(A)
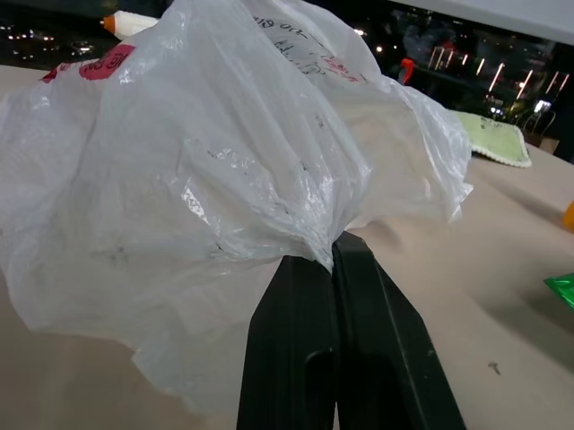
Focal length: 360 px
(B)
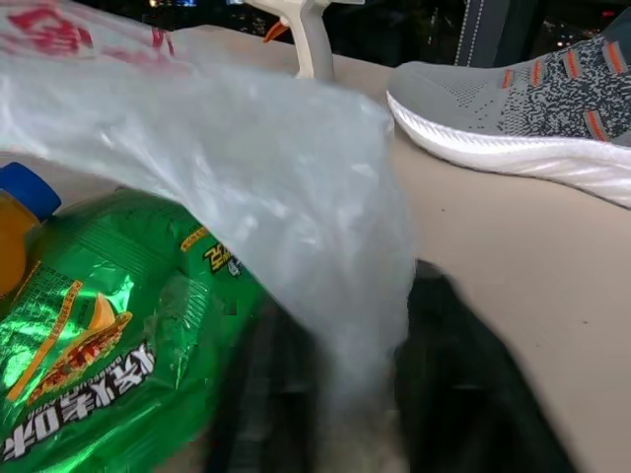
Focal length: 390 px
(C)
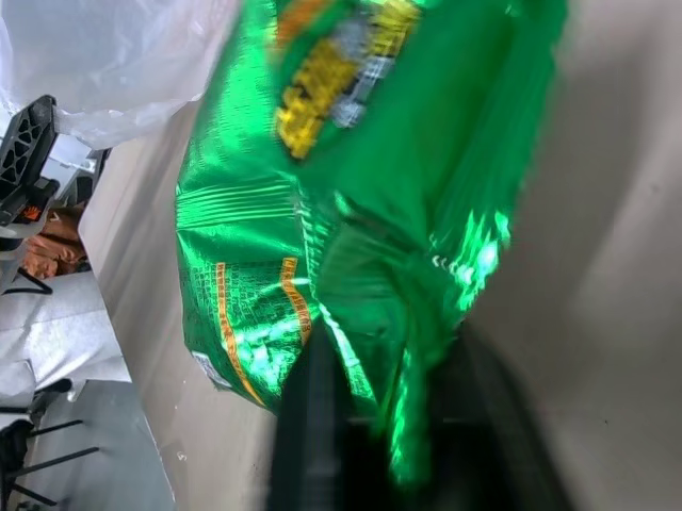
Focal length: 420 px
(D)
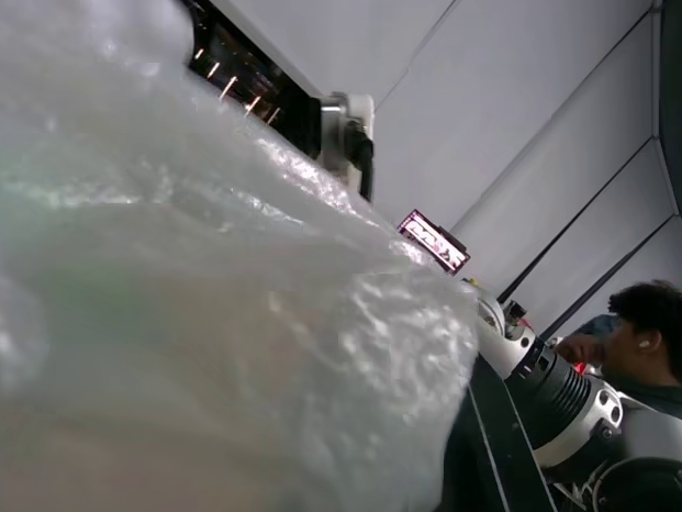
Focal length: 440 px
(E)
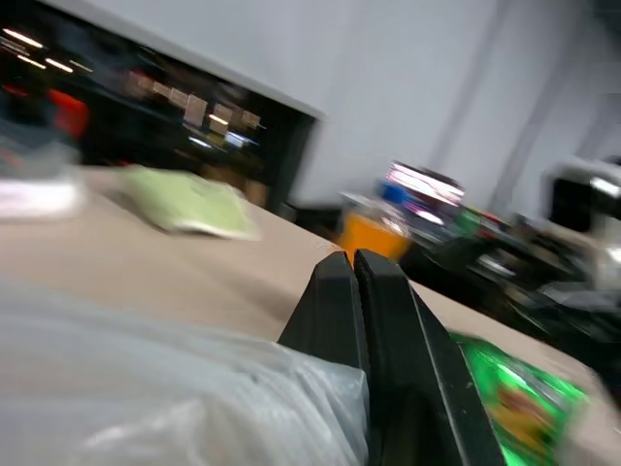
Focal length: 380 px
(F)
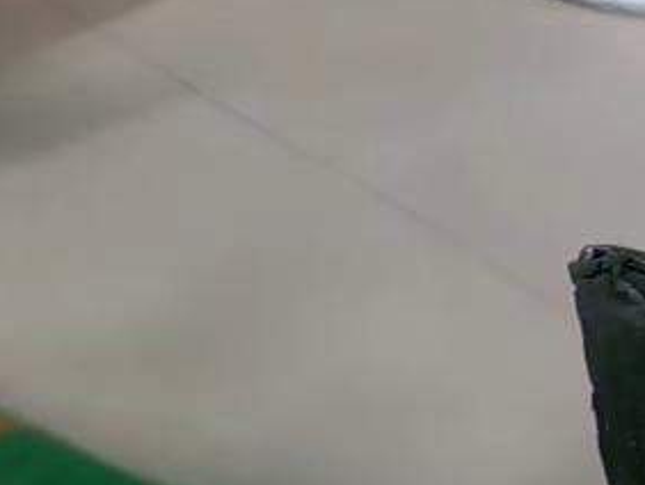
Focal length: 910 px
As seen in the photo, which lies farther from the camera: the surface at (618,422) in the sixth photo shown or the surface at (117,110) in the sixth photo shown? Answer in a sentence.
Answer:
The surface at (117,110) in the sixth photo shown is more distant.
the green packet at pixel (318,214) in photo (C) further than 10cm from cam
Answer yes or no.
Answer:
No.
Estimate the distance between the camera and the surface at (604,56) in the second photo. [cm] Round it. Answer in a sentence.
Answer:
The camera is 24cm from the surface at (604,56) in the second photo.
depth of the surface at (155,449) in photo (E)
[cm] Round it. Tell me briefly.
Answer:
Approximately 5cm.
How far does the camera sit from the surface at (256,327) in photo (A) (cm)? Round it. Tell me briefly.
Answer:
Roughly 6cm from the viewpoint.
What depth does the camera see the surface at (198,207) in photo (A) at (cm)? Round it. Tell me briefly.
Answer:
Estimated at 9cm.
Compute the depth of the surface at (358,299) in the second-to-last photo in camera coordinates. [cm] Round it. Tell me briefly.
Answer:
Roughly 7cm from the viewpoint.
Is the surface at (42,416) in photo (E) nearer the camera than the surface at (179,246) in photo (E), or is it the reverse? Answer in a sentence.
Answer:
It looks like the surface at (42,416) in photo (E) is nearer.
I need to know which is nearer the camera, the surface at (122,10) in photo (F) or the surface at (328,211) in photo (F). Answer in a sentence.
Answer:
That's the surface at (328,211) in photo (F).
